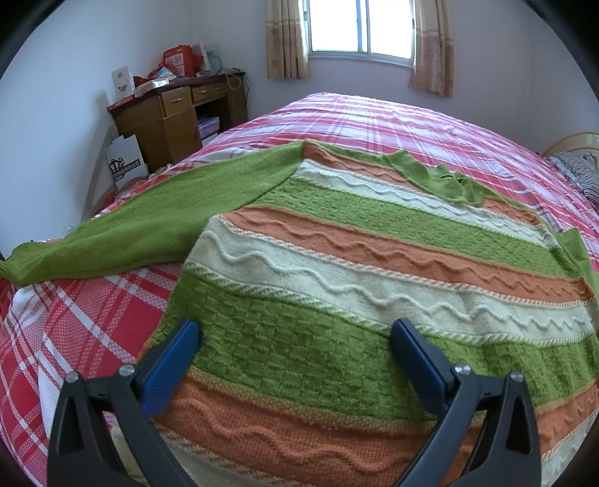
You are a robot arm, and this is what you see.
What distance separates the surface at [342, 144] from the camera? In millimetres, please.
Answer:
307 mm
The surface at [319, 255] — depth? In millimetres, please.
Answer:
136 mm
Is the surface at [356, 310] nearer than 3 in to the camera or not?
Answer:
Nope
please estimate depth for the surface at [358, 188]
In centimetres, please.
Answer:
20.3 cm
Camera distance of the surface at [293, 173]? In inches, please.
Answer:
8.2 in
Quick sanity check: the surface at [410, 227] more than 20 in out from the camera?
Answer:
Nope
